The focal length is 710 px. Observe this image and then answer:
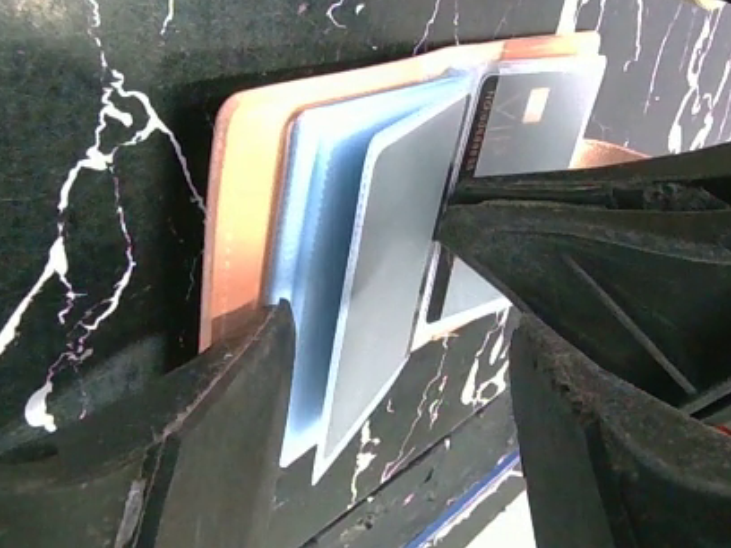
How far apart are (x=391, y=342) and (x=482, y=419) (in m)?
0.154

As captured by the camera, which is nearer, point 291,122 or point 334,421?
point 291,122

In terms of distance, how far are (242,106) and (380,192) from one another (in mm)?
42

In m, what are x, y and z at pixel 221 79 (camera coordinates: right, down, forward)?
(-0.027, -0.036, 0.131)

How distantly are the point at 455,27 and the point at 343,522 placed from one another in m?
0.189

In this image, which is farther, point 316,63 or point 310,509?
point 310,509

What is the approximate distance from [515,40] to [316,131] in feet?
0.281

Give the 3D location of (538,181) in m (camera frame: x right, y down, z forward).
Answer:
(0.047, -0.025, 0.187)

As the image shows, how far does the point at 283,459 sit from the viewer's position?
186mm

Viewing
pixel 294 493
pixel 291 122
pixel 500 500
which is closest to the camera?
pixel 291 122

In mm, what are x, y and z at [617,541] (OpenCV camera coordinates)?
(25, 27, 70)

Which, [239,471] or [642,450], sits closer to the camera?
[642,450]

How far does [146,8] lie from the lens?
113mm

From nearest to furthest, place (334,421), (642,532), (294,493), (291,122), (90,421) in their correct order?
(642,532), (90,421), (291,122), (334,421), (294,493)

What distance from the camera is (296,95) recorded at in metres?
0.134

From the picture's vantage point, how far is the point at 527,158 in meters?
0.211

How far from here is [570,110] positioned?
0.217 meters

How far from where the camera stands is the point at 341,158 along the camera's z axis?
144mm

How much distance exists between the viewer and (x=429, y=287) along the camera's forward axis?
8.10 inches

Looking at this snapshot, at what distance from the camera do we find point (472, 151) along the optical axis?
186mm

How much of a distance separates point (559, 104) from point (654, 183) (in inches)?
1.91

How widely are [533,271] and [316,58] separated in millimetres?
79

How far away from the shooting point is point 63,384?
0.140 m
